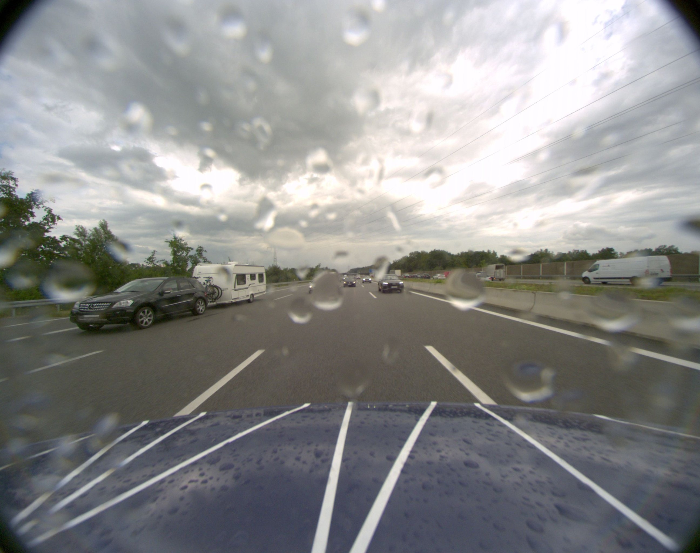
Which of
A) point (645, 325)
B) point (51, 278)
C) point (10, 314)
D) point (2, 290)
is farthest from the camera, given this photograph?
point (51, 278)

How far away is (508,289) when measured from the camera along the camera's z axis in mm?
12885

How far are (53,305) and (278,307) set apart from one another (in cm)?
1359

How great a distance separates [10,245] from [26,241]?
3.11ft

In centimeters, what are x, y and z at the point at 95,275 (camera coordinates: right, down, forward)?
(-1939, -29, 1862)

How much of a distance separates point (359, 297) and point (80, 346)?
47.2ft

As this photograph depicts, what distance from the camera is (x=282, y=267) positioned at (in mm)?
68275

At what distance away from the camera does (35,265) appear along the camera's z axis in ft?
70.9

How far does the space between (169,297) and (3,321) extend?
1021 cm

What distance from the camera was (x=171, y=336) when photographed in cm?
744

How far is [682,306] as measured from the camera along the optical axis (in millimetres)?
5615

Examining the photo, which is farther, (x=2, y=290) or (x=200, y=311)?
(x=2, y=290)

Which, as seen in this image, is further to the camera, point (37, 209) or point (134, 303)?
point (37, 209)

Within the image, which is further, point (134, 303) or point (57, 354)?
point (134, 303)

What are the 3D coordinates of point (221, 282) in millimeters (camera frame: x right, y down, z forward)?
(-7189, 183, 13550)

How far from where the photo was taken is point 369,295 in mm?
19834

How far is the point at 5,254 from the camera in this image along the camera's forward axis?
2053cm

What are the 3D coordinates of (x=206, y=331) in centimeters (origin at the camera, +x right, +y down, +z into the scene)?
(-466, 170, 793)

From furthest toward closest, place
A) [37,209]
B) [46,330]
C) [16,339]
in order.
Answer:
1. [37,209]
2. [46,330]
3. [16,339]

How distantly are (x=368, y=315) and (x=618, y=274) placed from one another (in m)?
27.1

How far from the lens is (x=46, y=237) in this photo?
23552 mm

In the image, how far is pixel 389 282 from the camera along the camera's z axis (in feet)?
78.0

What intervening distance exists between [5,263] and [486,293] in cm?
3627
